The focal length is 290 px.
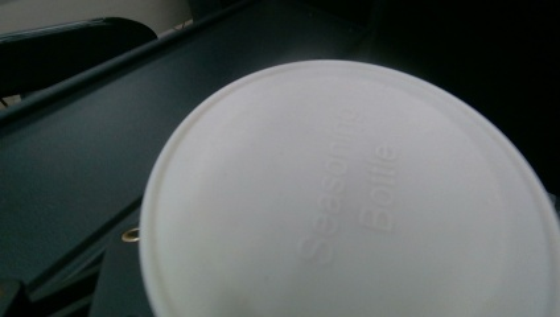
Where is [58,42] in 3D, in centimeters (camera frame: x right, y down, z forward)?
(-46.6, -24.4, 59.9)

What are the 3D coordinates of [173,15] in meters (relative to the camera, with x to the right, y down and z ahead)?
(-0.601, -0.811, 1.608)

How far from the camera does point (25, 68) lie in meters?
0.61

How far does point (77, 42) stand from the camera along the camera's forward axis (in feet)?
2.04

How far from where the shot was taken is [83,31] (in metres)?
0.60

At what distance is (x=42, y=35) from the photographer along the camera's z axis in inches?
22.47

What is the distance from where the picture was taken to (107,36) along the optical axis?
64.6cm

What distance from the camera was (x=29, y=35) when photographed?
0.56 meters

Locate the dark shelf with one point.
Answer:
(73, 164)

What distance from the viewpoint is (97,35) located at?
630 millimetres

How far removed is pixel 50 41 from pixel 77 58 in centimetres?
6.6

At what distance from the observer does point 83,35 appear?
24.11 inches
